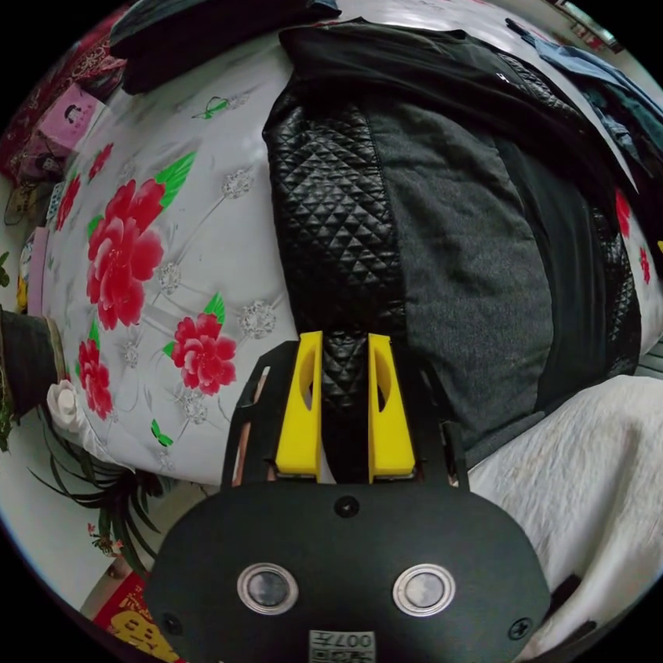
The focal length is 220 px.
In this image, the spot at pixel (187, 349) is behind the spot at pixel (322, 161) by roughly 52 mm.
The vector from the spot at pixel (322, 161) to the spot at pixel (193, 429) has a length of 314 mm.
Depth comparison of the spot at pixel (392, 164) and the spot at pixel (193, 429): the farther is the spot at pixel (193, 429).
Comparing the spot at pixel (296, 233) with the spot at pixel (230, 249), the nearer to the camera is the spot at pixel (296, 233).
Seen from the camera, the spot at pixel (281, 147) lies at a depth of 157 mm.
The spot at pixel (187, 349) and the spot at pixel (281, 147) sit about 223 mm from each other.
